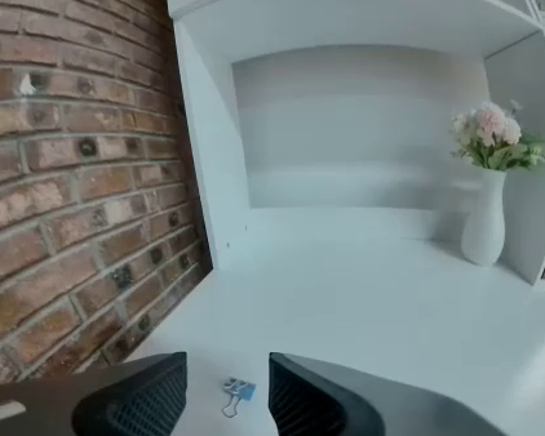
### Which one is closer to the lens, the point at column 262, row 109 or the blue binder clip @ column 235, row 394, in this image? Use a full sentence.
The nearer to the camera, of the point at column 262, row 109 and the blue binder clip @ column 235, row 394, is the blue binder clip @ column 235, row 394.

### What's the straight distance from the point at column 243, row 248 over to the blue binder clip @ column 235, row 394 in mm? Use a full sentence.
The point at column 243, row 248 and the blue binder clip @ column 235, row 394 are 360 millimetres apart.

### Say which is more distant from the camera: the point at column 283, row 317 or the point at column 274, row 262. Use a full sentence.
Between the point at column 283, row 317 and the point at column 274, row 262, the object deeper in the scene is the point at column 274, row 262.

### Quick one: depth of the point at column 196, row 93 in mm? Use a full sentence.
From the lens, the point at column 196, row 93 is about 321 millimetres away.

### does the point at column 243, row 248 sit further than 300 millimetres away from the lens
yes

### whether the point at column 391, row 223 is farther from the viewer than the point at column 111, row 128
yes

